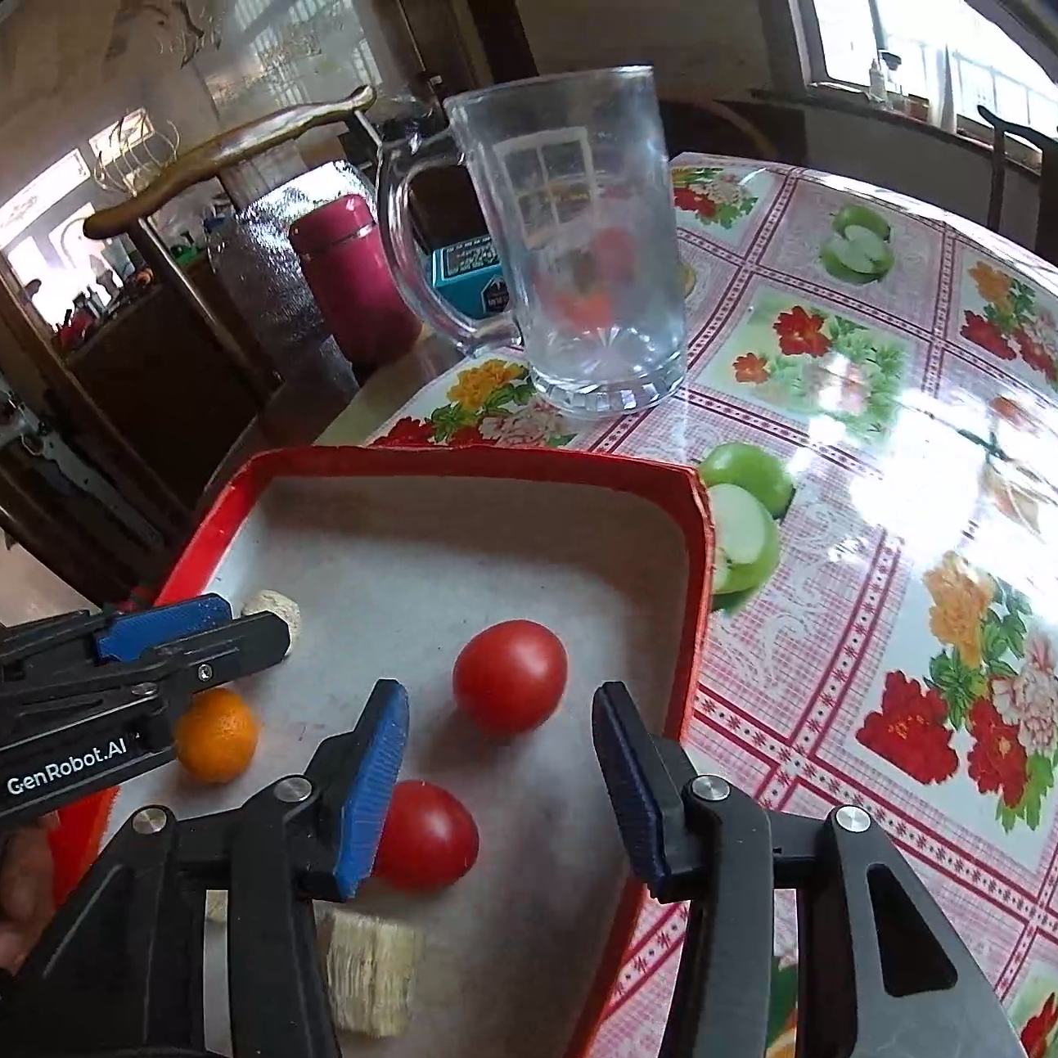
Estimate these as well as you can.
Q1. Let me know whether the round red tomato located at (510,676) exceeds 7 centimetres in width. (Y/N)
A1. N

Q2. Camera-to-round red tomato located at (510,676) range? No need to be exact.
A2. 13 centimetres

